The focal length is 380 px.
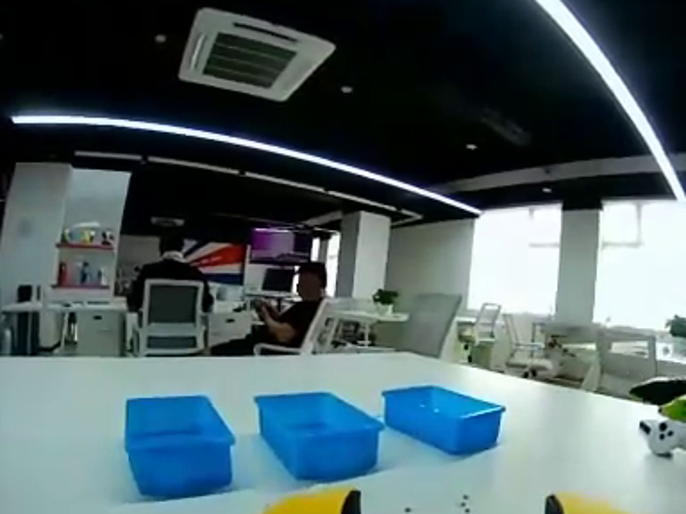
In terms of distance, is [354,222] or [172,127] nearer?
[172,127]

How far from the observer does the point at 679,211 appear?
3161 millimetres

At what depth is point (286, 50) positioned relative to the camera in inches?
86.50

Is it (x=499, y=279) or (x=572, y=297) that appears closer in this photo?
(x=572, y=297)

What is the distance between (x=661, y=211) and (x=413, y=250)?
3727 millimetres

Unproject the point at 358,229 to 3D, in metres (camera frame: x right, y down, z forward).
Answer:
(0.223, -0.420, 5.789)

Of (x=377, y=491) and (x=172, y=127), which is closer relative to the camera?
(x=377, y=491)

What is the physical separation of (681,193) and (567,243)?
1.689 m

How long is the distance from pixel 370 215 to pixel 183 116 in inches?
131.01

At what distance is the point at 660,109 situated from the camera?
215.3cm

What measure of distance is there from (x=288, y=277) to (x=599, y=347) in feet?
8.583

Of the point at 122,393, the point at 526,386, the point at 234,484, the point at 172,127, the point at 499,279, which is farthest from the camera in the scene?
the point at 499,279

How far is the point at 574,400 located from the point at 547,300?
4136mm

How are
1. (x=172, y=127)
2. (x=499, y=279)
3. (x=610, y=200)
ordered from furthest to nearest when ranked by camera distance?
1. (x=499, y=279)
2. (x=610, y=200)
3. (x=172, y=127)

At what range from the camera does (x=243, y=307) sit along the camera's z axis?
10.784ft

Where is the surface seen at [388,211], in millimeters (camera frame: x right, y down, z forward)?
(703, -725, 5984)

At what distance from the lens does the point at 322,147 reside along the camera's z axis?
4197 millimetres

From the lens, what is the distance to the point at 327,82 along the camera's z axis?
2934mm

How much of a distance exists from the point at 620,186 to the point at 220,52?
4.470 m

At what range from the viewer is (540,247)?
4.523m

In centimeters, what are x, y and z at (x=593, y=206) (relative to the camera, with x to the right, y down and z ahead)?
(313.4, -78.6, 406.8)

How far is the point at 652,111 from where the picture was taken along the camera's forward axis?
7.278ft

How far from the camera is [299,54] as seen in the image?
223.7 centimetres
